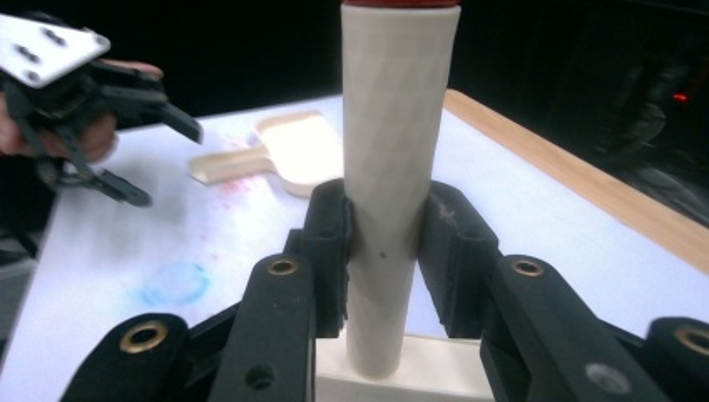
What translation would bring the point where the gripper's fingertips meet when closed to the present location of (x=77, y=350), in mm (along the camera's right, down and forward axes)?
(-191, 93, 126)

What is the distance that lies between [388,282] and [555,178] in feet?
1.335

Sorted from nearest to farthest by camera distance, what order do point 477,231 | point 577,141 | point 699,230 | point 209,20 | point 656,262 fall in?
point 477,231 < point 656,262 < point 699,230 < point 209,20 < point 577,141

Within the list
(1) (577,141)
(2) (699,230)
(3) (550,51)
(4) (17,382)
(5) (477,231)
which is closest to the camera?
(5) (477,231)

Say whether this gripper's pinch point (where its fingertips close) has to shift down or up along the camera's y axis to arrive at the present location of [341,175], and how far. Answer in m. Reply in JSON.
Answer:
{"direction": "up", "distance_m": 0.035}

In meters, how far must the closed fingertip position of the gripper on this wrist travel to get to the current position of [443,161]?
0.333

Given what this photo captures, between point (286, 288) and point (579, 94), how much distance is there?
1.527m

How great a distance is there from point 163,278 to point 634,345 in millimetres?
302

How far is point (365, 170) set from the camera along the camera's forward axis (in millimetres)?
87

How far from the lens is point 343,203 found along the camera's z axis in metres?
0.092

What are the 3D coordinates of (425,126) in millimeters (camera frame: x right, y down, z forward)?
(16, -17, 82)

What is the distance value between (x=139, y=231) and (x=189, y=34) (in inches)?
27.33

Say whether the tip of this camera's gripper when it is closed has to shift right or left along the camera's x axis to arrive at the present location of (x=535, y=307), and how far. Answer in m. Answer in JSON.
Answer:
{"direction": "right", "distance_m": 0.021}

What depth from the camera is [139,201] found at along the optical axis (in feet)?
0.946

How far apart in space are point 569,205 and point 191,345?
1.275ft

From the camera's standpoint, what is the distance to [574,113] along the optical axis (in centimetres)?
133.3

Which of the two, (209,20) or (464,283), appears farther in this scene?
(209,20)

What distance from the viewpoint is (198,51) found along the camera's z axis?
0.876m

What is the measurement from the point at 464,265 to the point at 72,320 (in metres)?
0.295

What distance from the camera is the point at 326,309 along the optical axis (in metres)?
0.080

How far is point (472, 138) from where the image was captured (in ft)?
1.554

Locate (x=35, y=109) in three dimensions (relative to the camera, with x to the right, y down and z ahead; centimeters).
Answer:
(-24.2, -6.9, 27.5)

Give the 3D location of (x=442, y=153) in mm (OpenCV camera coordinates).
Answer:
(108, -58, 443)

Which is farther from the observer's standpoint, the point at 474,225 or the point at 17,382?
the point at 17,382

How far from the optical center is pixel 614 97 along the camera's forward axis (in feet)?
4.321

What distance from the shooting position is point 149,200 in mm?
293
